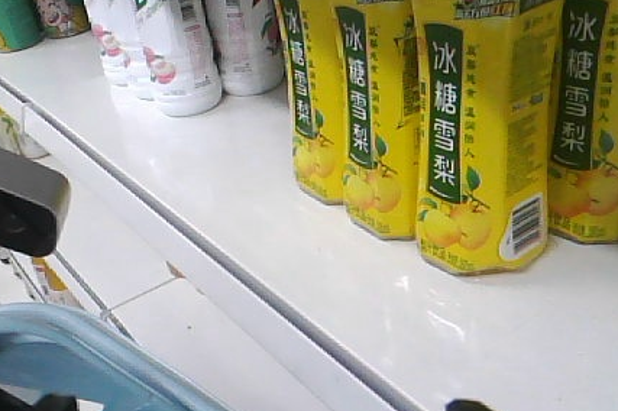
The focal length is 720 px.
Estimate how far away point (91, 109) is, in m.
0.710
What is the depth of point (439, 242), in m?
0.378
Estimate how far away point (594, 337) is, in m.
0.336
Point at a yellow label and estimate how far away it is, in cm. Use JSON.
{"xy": [488, 12], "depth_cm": 29.9}
